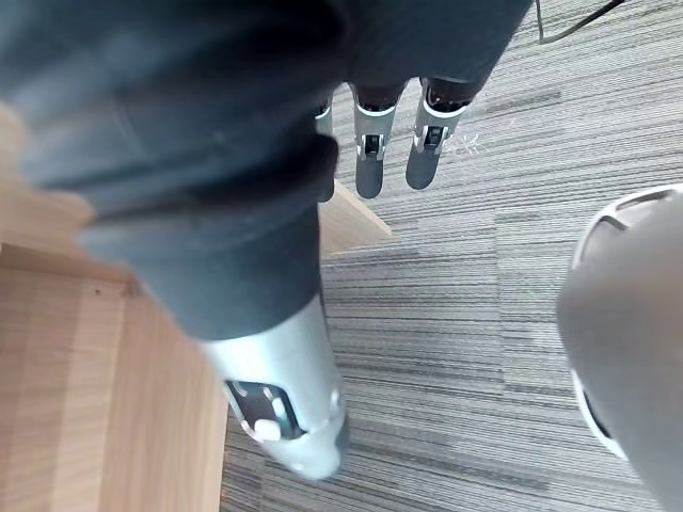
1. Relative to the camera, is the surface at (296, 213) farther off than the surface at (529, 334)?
no
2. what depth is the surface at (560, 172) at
The distance from the camera to the surface at (560, 172) is 511 millimeters.
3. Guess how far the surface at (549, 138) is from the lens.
The depth of the surface at (549, 138) is 527 millimeters.
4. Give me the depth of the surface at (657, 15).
The camera is separated from the surface at (657, 15) by 478 millimeters.
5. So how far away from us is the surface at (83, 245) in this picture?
The z-distance from the camera to the surface at (83, 245) is 45 millimeters.
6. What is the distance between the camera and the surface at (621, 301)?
Relative to the camera, the surface at (621, 301) sits at a depth of 111 millimeters.
